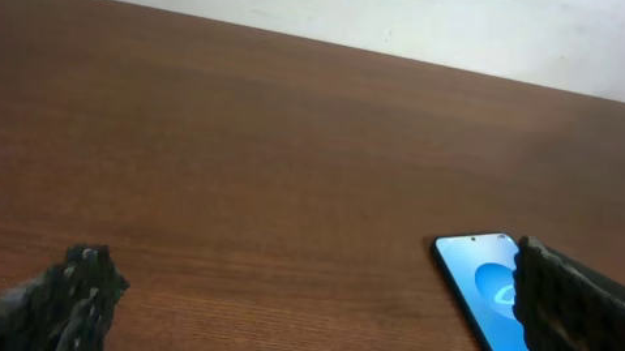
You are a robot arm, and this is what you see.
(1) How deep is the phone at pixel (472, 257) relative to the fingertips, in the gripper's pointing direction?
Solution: 0.172 metres
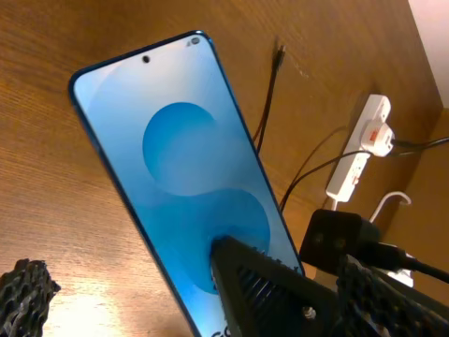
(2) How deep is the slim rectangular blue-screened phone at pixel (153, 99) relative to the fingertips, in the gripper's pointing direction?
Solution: 0.068 metres
